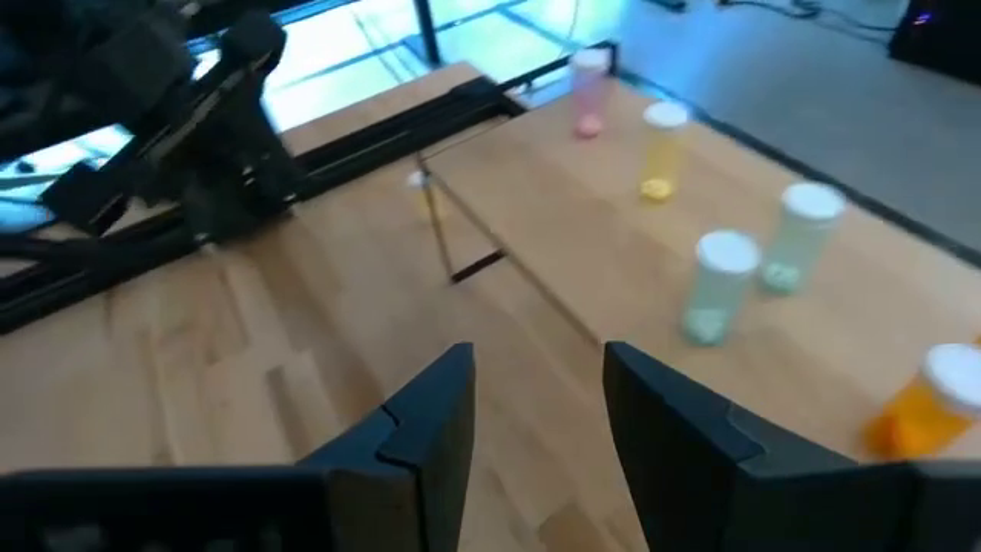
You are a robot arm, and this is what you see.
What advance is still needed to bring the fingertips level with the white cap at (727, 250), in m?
0.118 meters more.
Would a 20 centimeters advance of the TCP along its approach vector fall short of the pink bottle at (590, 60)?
Yep.
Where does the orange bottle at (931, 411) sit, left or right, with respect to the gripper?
Going by the photo, right.
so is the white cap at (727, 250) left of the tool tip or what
Nope.
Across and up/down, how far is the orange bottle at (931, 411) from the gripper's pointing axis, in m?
Go 0.152 meters to the right and 0.057 meters down.
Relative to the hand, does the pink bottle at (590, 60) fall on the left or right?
My answer: right.
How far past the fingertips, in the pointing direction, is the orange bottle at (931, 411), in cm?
Roughly 6.1 centimeters.
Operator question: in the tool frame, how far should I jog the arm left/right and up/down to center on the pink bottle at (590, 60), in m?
In the gripper's frame, pointing the fingers straight at the pink bottle at (590, 60) calls for a shift of 0.054 meters to the right and 0.076 meters up.
